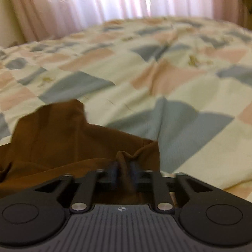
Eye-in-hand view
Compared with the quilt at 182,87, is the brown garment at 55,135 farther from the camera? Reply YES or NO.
NO

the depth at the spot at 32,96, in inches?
13.8 inches from the camera.

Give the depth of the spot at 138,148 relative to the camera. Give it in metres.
It's 0.170 metres away.

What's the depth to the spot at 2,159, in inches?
8.2 inches, roughly.

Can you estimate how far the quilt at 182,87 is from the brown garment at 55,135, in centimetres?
approx 23.3 centimetres

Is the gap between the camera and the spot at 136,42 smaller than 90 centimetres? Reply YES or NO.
YES

